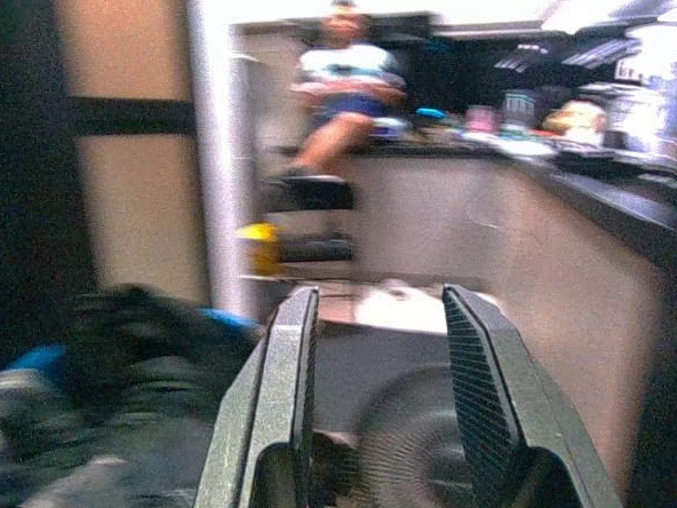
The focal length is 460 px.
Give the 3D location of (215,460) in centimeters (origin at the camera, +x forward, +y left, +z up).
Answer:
(6.7, 1.8, -3.0)

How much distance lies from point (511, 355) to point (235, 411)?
0.048 m

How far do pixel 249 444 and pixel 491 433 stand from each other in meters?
0.039

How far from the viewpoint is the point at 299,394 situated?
0.245 ft

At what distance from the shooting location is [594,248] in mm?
909

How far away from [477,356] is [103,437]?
0.490m

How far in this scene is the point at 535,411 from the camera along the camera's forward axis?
0.236ft

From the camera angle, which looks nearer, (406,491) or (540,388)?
(540,388)

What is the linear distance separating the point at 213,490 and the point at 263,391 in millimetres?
16

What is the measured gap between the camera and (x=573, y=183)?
1.026 metres

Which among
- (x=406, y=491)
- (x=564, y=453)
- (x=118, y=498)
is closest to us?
(x=564, y=453)

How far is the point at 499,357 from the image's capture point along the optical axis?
0.081m

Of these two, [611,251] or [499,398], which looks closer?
[499,398]

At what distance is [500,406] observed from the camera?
0.075m

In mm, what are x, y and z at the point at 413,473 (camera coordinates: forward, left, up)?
(673, -107, -314)

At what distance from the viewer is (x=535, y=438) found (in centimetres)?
6.9

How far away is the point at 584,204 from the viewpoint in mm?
943

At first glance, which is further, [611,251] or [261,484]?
[611,251]

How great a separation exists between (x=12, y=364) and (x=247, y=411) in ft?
1.884

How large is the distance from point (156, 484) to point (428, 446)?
38.9cm

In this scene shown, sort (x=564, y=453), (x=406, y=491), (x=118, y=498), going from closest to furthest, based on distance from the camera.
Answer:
(x=564, y=453) < (x=118, y=498) < (x=406, y=491)

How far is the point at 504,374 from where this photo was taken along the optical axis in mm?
78

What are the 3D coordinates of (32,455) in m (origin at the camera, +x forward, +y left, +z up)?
(0.439, 0.289, -0.190)
